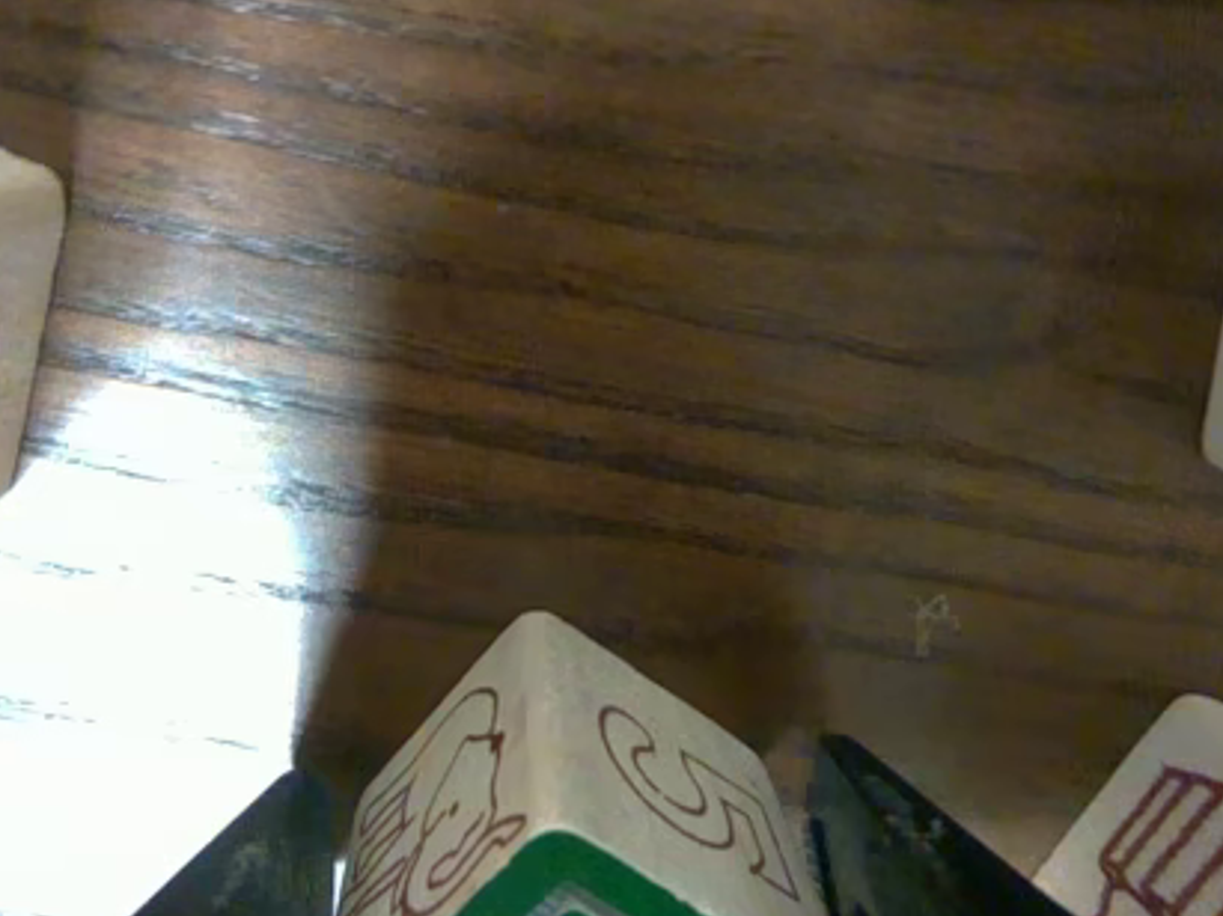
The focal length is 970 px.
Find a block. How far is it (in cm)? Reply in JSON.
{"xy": [581, 884], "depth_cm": 6.9}
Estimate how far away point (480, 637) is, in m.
0.091
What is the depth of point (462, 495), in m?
0.086
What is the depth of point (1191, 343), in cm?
8.3
